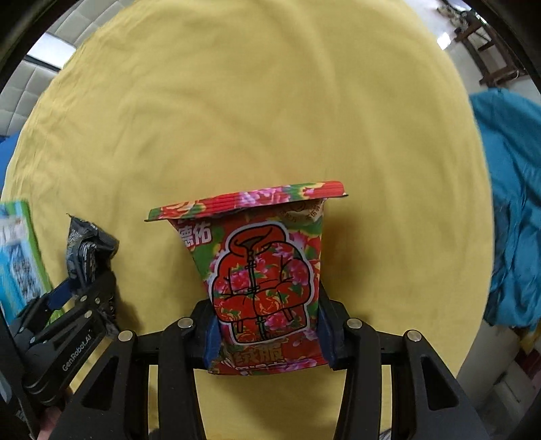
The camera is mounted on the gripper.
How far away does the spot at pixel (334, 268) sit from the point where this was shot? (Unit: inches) The camera is 4.3 inches from the spot at pixel (334, 268).
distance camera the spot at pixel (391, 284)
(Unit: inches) Maybe 4.1 inches.
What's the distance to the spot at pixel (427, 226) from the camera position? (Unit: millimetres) Maybe 96 millimetres.
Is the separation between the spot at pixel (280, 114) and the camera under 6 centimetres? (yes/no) No
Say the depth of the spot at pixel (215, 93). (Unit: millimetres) Close to 97 millimetres.
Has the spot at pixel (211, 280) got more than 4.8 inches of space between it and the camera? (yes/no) No
